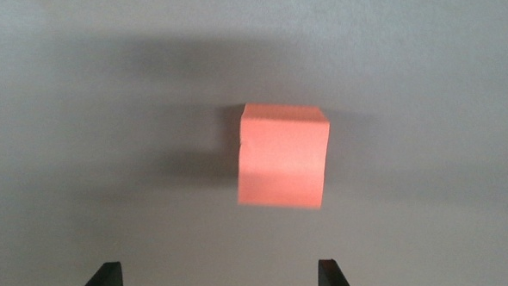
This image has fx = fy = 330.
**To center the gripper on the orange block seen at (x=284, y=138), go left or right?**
right

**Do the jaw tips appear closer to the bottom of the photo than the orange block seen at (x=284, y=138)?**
yes

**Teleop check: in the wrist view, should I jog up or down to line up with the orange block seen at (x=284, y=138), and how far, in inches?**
up by 2 inches

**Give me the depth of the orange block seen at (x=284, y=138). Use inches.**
9 inches

